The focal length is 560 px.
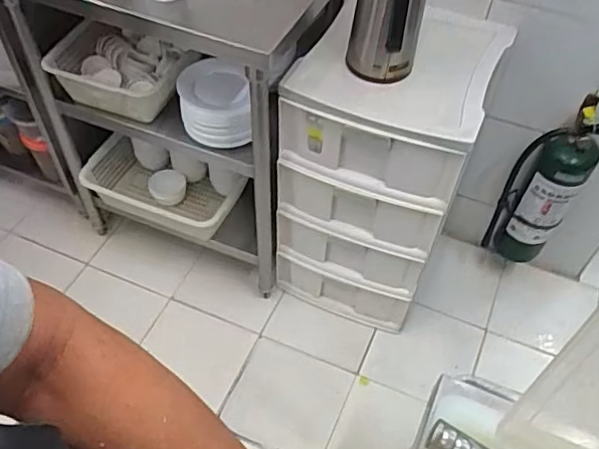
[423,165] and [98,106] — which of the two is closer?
[423,165]

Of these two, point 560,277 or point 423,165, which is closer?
point 423,165

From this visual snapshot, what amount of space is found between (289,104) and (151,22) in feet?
0.974

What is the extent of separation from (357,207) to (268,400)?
1.939 feet

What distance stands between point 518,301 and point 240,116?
969 millimetres

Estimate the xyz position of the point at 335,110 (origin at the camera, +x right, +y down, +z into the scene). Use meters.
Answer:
(0.069, -0.215, 1.122)

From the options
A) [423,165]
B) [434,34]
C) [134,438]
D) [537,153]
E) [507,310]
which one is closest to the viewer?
[134,438]

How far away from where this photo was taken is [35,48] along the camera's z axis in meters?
1.336

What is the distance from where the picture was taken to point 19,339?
31.8 cm

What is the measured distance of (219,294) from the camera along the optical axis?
1.663 m

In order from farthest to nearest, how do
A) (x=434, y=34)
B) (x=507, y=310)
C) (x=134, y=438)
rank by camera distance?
(x=507, y=310)
(x=434, y=34)
(x=134, y=438)

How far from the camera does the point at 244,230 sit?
1.565 meters

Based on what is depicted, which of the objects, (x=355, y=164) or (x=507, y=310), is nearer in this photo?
(x=355, y=164)

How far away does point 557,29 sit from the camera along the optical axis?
130.7cm

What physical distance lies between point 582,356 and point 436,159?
0.689 meters

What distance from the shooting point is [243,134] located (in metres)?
1.298

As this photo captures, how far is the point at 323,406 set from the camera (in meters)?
1.469

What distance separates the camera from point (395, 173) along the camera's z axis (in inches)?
46.65

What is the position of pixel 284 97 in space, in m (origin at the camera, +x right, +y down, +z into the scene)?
(-0.029, -0.247, 1.155)

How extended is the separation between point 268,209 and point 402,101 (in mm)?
474

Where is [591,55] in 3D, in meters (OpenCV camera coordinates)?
(0.655, -0.372, 1.316)

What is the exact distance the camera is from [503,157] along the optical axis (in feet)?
5.012

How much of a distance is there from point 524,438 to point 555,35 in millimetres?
1060
